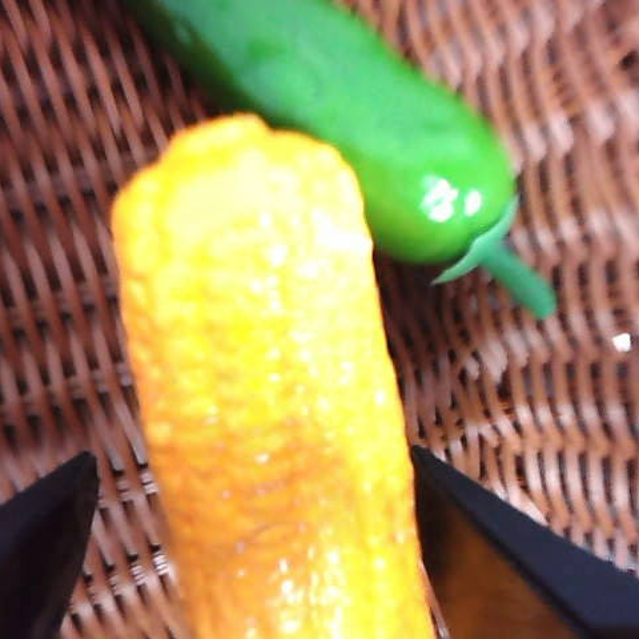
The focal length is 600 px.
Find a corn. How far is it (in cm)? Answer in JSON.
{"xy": [268, 396], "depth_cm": 9.3}
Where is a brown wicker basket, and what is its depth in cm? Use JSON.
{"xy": [44, 99], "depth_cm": 13.8}
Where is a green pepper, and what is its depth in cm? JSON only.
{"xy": [301, 63], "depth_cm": 11.5}
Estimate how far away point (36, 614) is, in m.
0.096
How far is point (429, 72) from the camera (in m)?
0.131
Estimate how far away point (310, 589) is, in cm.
9.6
